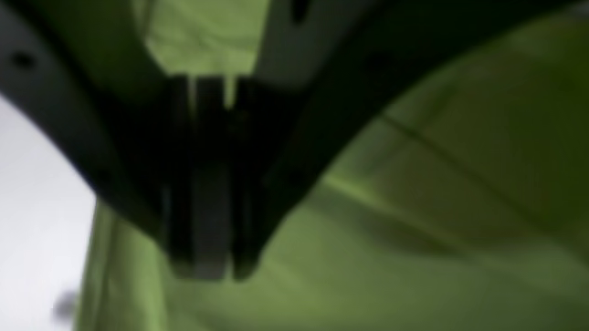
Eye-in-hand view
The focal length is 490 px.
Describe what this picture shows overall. A dark two-sided gripper reaches in from the top, its sides meeting in the middle of the view. Behind it is a creased green surface that looks like fabric. A pale, whitish area shows at the left.
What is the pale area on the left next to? It is next to the edge of the green, cloth-like surface.
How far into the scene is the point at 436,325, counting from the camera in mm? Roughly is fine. The camera is 144 millimeters from the point at 436,325.
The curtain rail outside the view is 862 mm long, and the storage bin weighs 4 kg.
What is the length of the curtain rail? 862 mm
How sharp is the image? Very blurry
